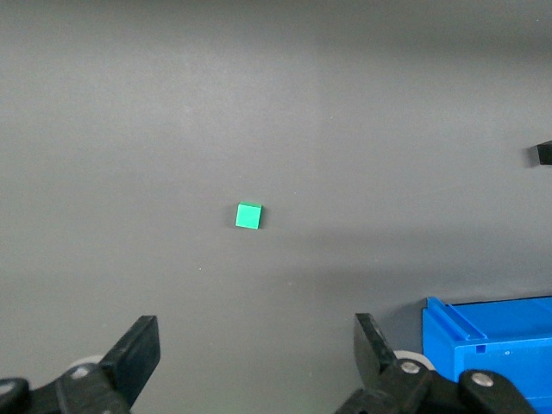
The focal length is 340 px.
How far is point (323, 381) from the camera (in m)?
0.62
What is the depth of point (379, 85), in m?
0.54
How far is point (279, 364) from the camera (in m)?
0.62
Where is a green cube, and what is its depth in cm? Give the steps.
Location: (247, 217)
Endpoints: (247, 227), (250, 203)
Size in the image = sqrt((250 - 247)^2 + (227 - 203)^2) = 24 px
Real size ≈ 4.0 cm
Depth = focal length * real size / size in the image = 340 * 4.0 / 24 = 56.7 cm
